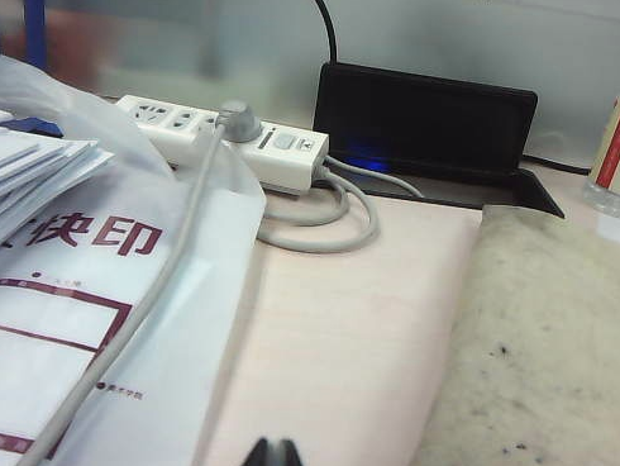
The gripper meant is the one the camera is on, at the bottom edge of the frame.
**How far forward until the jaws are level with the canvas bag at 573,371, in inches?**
That'd be 6.0in.

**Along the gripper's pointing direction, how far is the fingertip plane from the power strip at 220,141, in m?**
The power strip at 220,141: 0.381m.

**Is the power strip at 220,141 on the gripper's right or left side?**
The power strip at 220,141? left.

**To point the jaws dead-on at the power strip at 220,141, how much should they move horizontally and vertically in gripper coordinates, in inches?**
You'd move 3.4in to the left and 3.7in down.

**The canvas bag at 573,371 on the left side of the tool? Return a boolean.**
false

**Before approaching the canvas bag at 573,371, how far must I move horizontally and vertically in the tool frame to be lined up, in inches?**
Move the gripper 5.1in to the right and 5.0in down.

